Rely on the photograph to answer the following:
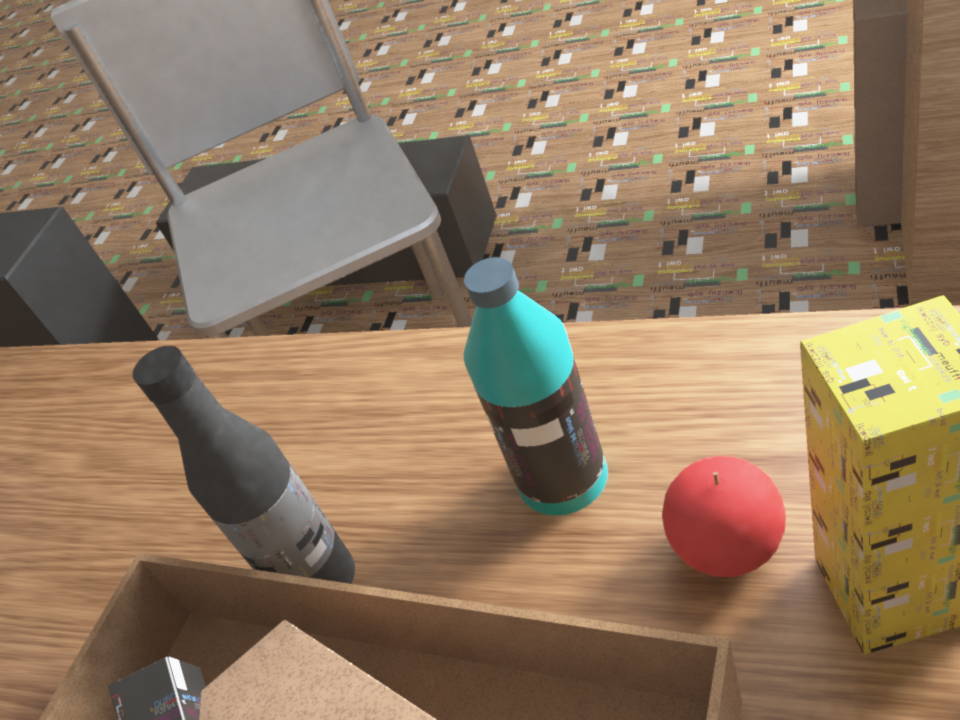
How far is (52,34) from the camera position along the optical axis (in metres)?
3.989

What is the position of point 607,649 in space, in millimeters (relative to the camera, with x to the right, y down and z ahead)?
(72, 164, 549)

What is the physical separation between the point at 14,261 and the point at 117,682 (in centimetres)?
131.2

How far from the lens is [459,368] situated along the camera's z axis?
0.815 meters

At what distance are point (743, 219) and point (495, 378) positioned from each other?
1577 millimetres

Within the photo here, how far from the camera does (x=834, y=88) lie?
2262mm

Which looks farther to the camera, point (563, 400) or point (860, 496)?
point (563, 400)

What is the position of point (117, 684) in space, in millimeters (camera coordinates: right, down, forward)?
(-205, 183, 548)

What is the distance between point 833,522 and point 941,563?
0.056m

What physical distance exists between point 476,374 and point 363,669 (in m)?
0.213

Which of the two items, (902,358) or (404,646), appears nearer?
(902,358)

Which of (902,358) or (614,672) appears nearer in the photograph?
(902,358)

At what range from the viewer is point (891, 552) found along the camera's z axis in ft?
1.600

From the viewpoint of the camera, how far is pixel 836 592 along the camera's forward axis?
576 mm

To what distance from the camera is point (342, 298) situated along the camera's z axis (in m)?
2.235

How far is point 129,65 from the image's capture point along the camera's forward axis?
1.633 m

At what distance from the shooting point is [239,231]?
5.523 feet
